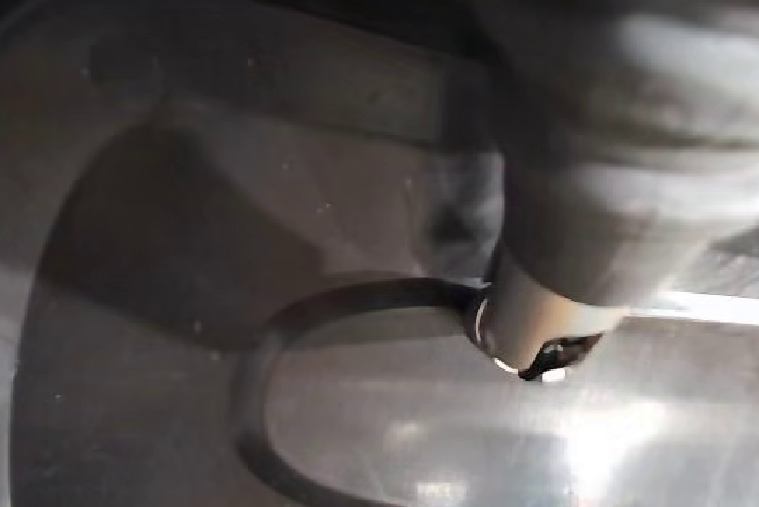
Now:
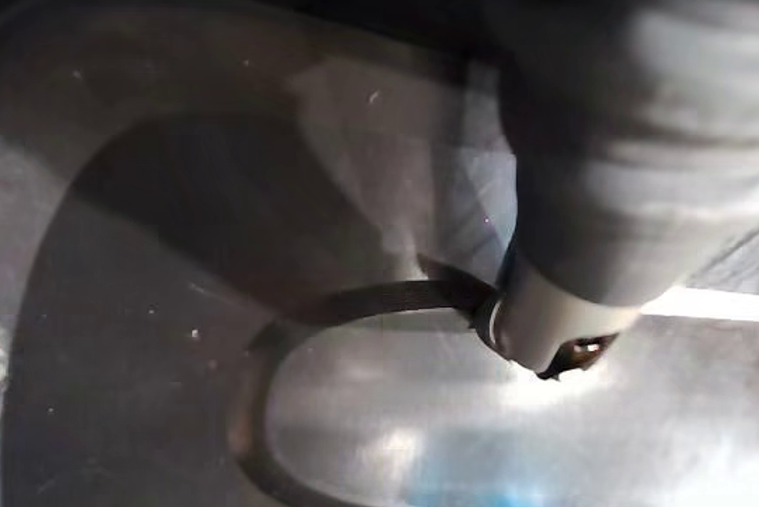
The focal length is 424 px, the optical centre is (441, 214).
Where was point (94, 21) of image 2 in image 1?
moved
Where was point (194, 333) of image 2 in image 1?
moved
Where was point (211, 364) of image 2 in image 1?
moved
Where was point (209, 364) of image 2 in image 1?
moved
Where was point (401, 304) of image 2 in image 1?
moved
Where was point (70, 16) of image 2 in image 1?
moved
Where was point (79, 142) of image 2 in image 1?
moved
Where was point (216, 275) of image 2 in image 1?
moved
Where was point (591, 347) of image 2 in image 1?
on the gripper
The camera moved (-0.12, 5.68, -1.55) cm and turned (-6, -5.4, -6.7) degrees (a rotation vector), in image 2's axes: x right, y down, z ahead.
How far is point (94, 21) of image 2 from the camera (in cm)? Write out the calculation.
In image 1: it moved, so can't triangulate
Estimated depth ≈ 9.7 cm
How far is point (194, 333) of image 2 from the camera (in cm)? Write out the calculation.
In image 1: it moved, so can't triangulate
Estimated depth ≈ 11.8 cm
